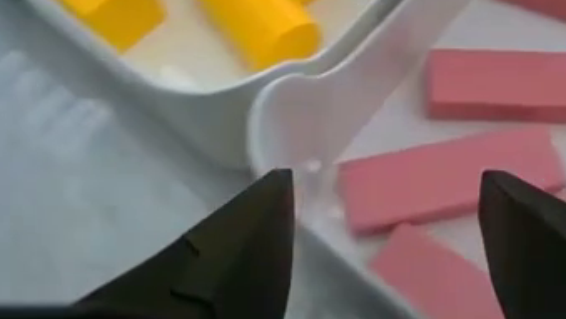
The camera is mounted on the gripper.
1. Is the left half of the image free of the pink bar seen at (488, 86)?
yes
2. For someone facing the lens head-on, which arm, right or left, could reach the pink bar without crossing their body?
left
